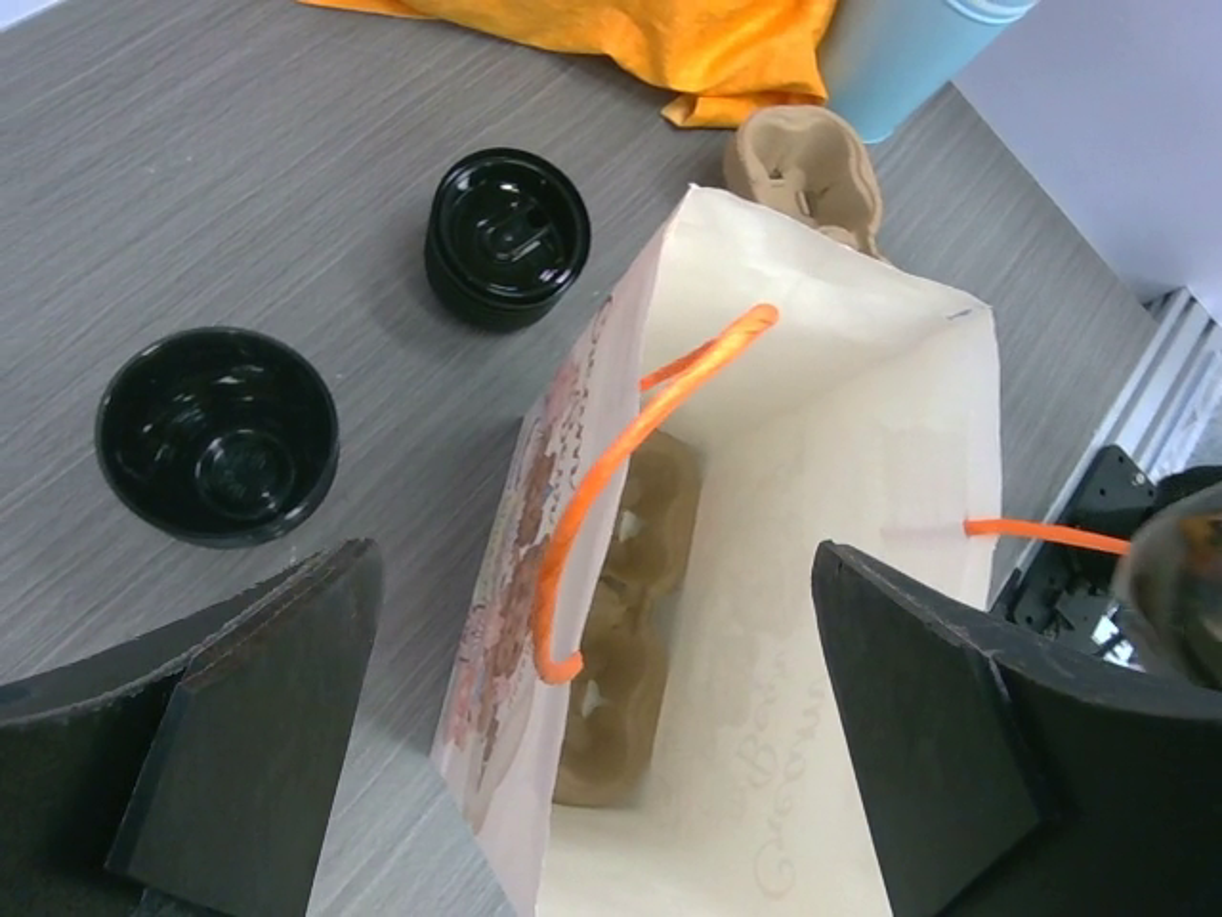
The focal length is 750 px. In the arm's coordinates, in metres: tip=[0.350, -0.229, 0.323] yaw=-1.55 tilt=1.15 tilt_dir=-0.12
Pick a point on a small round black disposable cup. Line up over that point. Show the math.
Small round black disposable cup: at (218, 421)
Spot straight below the gripper: (440, 621)
Offset right in the picture: about -0.118 m
Offset up in the picture: about 0.092 m
Picture right, in the arm's axes = (cos(yaw), sin(yaw)) = (cos(-1.55), sin(-1.55)) = (0.021, -1.000)
Picture up, in the arm's axes = (-sin(yaw), cos(yaw)) = (1.000, 0.021)
Move = offset right * picture right + offset up * picture up = -0.118 * (0.021, -1.000) + 0.092 * (1.000, 0.021) = (0.090, 0.120) m
New position = tip + move = (0.350, -0.229) + (0.090, 0.120) = (0.440, -0.109) m
Length of the move = sqrt(0.090^2 + 0.120^2) = 0.150 m
Lined up to begin with (within 0.02 m)? 0.150 >= 0.02, so no
